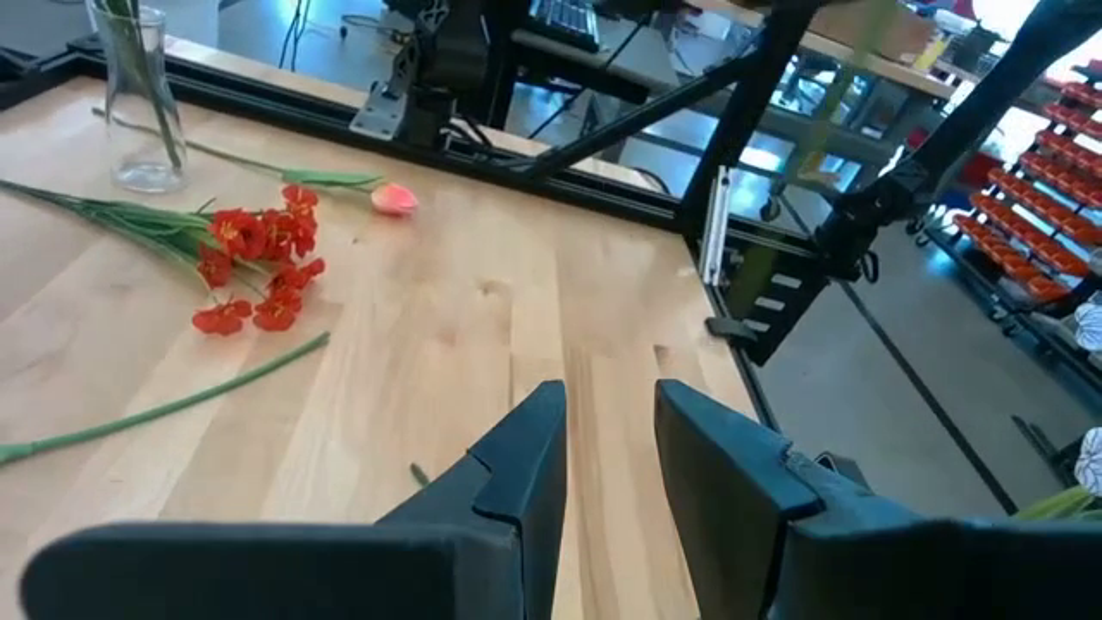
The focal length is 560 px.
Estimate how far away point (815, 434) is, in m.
1.999
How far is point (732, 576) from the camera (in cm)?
7.1
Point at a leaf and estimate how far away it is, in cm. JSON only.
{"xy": [334, 178], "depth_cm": 57.4}
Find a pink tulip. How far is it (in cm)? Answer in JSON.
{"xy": [391, 197], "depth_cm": 56.9}
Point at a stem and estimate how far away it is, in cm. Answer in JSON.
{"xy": [31, 448], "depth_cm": 29.8}
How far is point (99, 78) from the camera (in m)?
0.604
